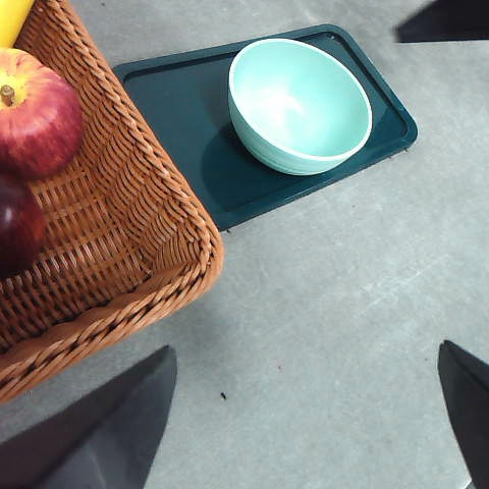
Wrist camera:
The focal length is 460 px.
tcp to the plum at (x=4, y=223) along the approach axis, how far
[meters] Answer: 0.124
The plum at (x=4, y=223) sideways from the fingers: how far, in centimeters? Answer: 15.8 left
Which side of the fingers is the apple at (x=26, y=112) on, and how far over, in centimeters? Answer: 15.9 left
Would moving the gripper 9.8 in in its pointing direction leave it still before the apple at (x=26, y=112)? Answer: no
